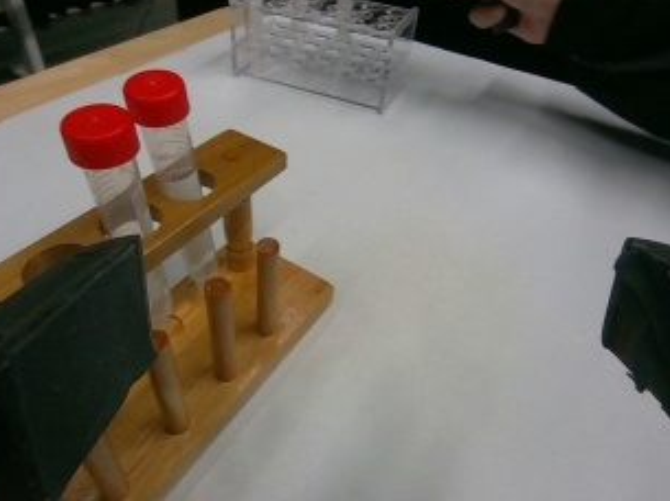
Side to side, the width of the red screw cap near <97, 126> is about 0.8 inches.
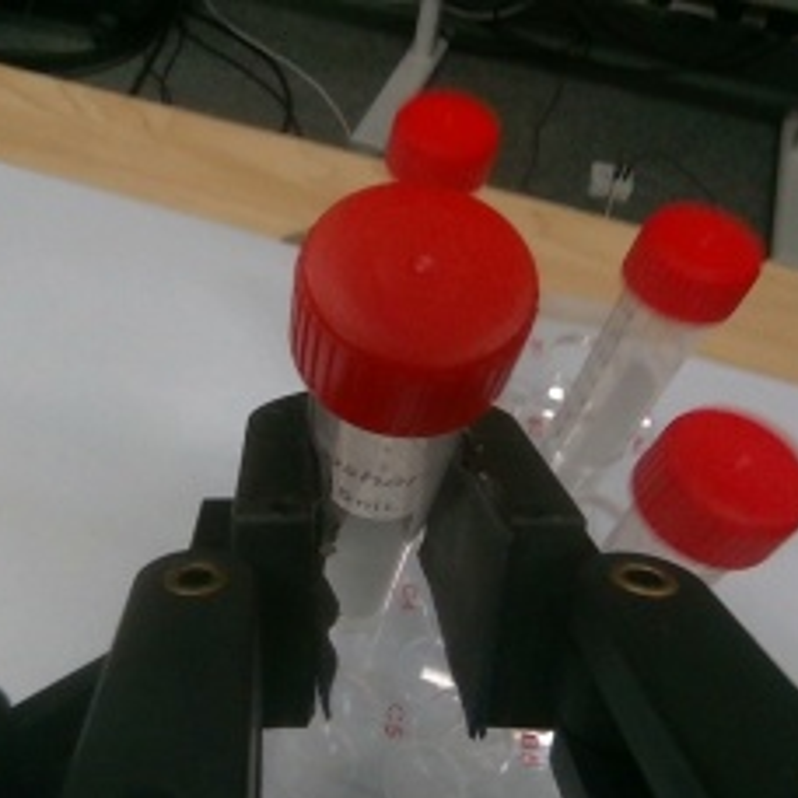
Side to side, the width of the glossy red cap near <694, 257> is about 0.8 inches.
